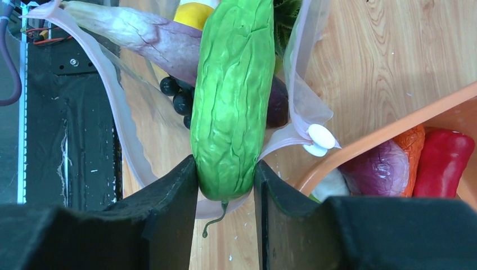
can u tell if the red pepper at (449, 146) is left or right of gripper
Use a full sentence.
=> Relative to my fingers, the red pepper at (449, 146) is on my right.
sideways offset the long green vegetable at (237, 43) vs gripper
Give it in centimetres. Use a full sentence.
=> Taken left-right from the claw, the long green vegetable at (237, 43) is located 0.7 cm right.
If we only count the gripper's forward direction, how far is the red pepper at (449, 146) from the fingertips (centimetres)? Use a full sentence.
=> The fingertips would come level with the red pepper at (449, 146) after a forward move of 7.6 cm.
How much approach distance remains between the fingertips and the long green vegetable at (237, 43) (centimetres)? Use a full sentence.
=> For the fingertips to be even with the long green vegetable at (237, 43), the arm must advance 2.4 cm.
